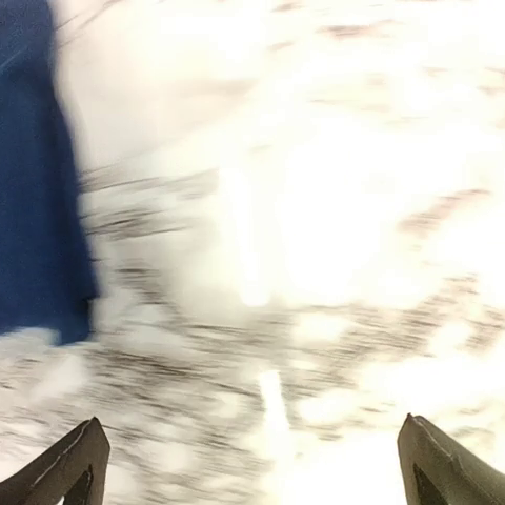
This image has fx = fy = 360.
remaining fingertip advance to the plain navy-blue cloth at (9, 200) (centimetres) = 9
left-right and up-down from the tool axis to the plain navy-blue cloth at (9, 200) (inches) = left: 5 and up: 2
